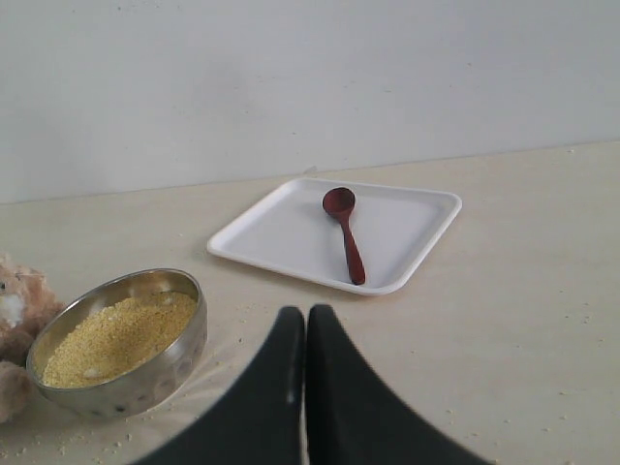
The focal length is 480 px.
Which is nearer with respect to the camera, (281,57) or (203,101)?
(281,57)

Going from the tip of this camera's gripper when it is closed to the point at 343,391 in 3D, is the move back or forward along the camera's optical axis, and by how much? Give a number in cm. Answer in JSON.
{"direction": "back", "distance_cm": 4.1}

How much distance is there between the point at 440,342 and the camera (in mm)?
383

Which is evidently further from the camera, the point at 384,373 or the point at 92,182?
the point at 92,182

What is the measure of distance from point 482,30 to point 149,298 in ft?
1.573

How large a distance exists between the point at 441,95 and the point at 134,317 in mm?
454

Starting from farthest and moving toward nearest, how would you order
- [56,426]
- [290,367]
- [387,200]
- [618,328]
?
[387,200]
[56,426]
[618,328]
[290,367]

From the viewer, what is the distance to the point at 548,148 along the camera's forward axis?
627 millimetres

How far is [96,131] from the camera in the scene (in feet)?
2.514

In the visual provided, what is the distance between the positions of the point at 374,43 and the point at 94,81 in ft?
1.373

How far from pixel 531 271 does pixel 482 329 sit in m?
0.087

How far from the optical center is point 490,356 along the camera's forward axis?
14.18 inches

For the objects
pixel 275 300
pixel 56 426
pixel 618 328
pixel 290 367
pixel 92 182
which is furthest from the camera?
pixel 92 182

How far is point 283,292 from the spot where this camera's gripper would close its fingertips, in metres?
0.366

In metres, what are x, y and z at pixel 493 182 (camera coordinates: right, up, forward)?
(0.226, 0.036, 0.584)

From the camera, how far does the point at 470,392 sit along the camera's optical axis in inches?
13.29

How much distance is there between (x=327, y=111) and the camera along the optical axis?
2.194 feet

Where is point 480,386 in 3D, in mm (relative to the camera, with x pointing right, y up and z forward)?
(122, -123, 340)

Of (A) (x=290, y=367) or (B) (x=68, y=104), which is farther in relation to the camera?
(B) (x=68, y=104)

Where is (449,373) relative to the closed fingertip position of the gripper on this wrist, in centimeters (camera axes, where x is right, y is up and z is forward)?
(10.5, -8.7, 23.5)

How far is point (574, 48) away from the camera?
562mm

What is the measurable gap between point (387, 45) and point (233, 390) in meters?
0.589

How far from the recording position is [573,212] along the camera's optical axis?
494 millimetres

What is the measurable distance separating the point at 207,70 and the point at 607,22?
0.495m

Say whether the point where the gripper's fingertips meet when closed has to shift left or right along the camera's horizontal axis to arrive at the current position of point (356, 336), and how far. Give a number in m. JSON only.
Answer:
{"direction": "right", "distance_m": 0.041}

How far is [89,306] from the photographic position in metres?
0.431

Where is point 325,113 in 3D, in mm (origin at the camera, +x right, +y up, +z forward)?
(24, 139, 672)
